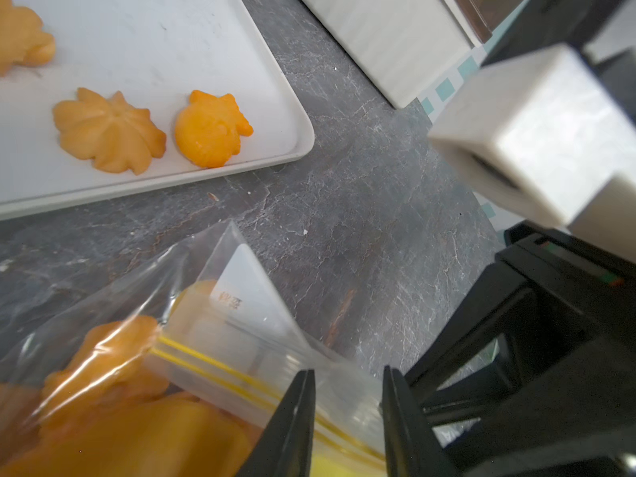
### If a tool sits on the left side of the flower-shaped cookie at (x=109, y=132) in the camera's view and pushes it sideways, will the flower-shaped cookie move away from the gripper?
No.

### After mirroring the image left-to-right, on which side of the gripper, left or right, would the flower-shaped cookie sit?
Right.

